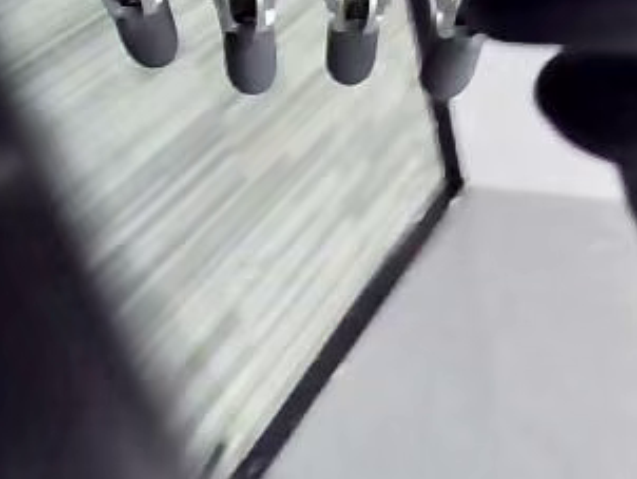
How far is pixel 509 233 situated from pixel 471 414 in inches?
15.79

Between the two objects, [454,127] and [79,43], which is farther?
[454,127]

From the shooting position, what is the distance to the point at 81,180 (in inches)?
25.32

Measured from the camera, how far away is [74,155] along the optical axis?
635mm

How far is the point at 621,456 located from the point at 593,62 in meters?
0.875

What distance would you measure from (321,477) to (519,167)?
717 millimetres

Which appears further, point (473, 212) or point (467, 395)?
point (473, 212)

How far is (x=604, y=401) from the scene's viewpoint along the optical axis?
0.867 meters

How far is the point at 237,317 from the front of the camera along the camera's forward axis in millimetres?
848

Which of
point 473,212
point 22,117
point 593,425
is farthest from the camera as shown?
point 473,212

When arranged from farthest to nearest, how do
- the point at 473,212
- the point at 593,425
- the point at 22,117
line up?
the point at 473,212
the point at 593,425
the point at 22,117

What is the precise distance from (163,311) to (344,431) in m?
0.370

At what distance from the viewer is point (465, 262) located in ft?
3.795

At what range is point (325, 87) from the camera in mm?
927

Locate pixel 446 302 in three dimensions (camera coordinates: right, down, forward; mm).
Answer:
(222, 109, 1097)

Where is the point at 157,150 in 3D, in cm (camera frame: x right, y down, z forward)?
(-17.8, -9.9, 71.0)

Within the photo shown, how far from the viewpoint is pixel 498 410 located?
90.9 cm

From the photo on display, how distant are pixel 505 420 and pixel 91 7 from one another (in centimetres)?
73.2

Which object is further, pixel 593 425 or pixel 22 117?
pixel 593 425

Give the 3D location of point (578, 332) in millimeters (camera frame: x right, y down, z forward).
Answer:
(400, 142, 967)

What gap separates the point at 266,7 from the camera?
18.0 cm

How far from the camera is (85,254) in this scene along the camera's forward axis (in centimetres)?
66.2

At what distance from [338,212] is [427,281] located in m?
0.255
